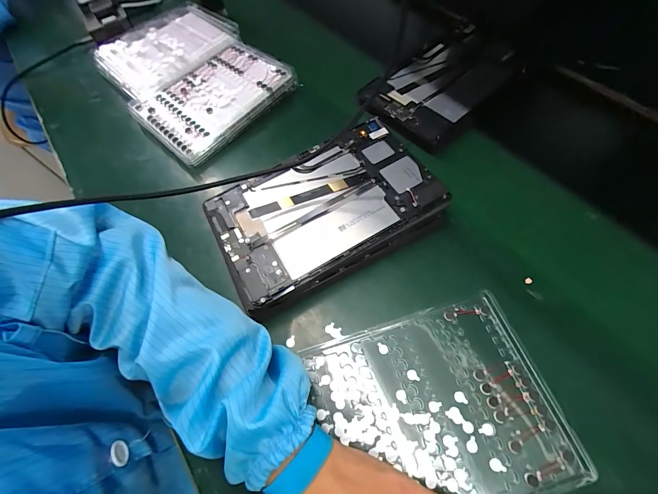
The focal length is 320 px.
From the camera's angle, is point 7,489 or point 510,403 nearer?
point 7,489

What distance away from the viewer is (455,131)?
43.0cm

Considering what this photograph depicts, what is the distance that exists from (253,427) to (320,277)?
6.25 inches

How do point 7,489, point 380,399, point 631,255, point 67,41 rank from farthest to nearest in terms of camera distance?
point 67,41 > point 631,255 > point 380,399 > point 7,489

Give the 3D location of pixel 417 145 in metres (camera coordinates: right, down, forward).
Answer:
(0.120, -0.137, 0.439)

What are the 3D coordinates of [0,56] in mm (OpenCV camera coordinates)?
(-790, -457, 774)

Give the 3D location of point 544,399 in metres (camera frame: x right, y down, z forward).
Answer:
(0.191, 0.135, 0.286)

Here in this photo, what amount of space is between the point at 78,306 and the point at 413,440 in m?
0.289

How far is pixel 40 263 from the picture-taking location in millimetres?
210

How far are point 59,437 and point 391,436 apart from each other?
249 mm

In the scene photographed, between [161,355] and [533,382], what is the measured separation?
0.314 meters

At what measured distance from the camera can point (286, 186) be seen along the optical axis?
1.241 ft

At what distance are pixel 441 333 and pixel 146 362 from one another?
0.853ft

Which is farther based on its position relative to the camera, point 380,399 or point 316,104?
point 316,104

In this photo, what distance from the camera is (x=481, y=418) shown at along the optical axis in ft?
0.936

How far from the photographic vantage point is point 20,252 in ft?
0.665

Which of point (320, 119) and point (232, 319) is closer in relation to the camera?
point (232, 319)

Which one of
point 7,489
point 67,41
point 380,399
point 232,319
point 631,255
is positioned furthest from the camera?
point 67,41

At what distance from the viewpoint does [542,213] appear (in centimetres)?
38.6

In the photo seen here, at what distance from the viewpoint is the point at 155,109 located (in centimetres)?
50.3

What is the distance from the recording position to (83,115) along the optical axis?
560 mm

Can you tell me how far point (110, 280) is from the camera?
0.797ft

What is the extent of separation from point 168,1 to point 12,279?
2.412 feet
